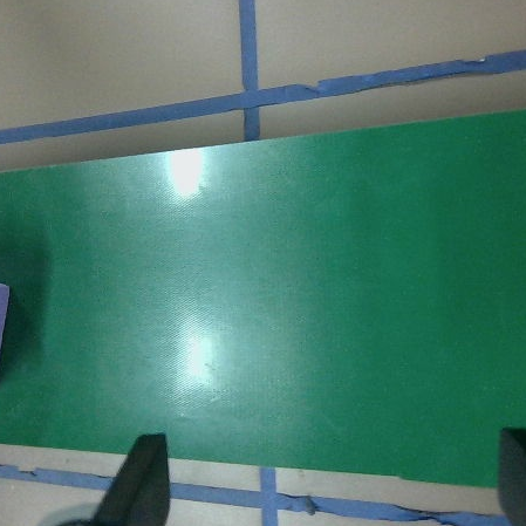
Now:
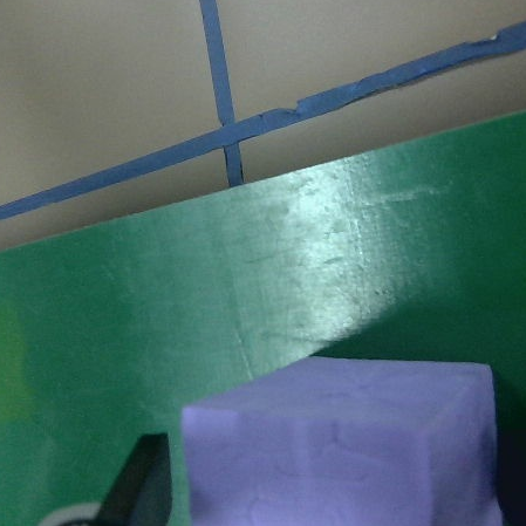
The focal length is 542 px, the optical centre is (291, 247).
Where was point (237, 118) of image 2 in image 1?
[260, 87]
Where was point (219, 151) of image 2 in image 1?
[239, 112]
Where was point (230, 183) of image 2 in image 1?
[245, 139]
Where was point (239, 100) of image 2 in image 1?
[265, 72]
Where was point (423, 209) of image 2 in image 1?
[449, 166]
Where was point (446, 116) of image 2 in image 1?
[440, 112]
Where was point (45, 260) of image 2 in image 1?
[86, 179]
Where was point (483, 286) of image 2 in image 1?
[484, 222]
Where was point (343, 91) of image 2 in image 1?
[359, 80]
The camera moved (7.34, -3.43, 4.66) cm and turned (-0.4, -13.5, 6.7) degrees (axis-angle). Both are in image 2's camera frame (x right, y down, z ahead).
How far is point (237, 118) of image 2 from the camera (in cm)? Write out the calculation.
Match in image 1: (260, 87)
Lens distortion: small
Without the rotation = (260, 87) rotated by (0.4, 13.5, -6.7) degrees = (369, 78)
Parallax in x = 369 - 237 = 132 px
Pixels from centre = 369 - 291 = 78 px
Depth = (focal length × move right - pixels from centre × move ahead) / parallax = (542 × 7.34 - 78 × 4.66) / 132 = (3978.28 - 363.48) / 132 = 3614.8 / 132 = 27.4 cm
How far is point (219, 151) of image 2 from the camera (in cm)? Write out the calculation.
Match in image 1: (239, 112)
Lens distortion: small
Without the rotation = (239, 112) rotated by (0.4, 13.5, -6.7) degrees = (351, 107)
Parallax in x = 351 - 219 = 132 px
Pixels from centre = 351 - 291 = 60 px
Depth = (focal length × move right - pixels from centre × move ahead) / parallax = (542 × 7.34 - 60 × 4.66) / 132 = (3978.28 - 279.6) / 132 = 3698.68 / 132 = 28.0 cm
